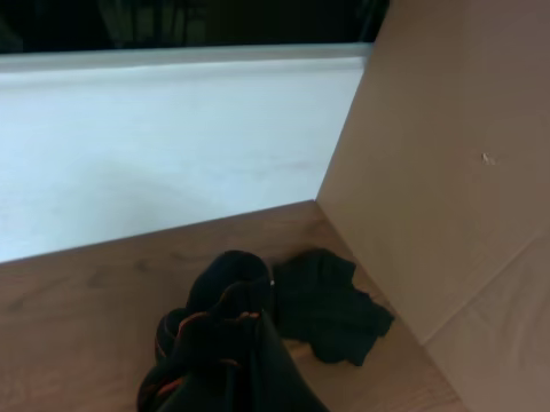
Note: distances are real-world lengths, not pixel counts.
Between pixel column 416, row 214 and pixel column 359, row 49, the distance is 32.7 centimetres.
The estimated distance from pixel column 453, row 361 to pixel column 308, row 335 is 25.6 centimetres.
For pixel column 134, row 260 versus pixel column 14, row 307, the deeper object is pixel column 134, row 260.
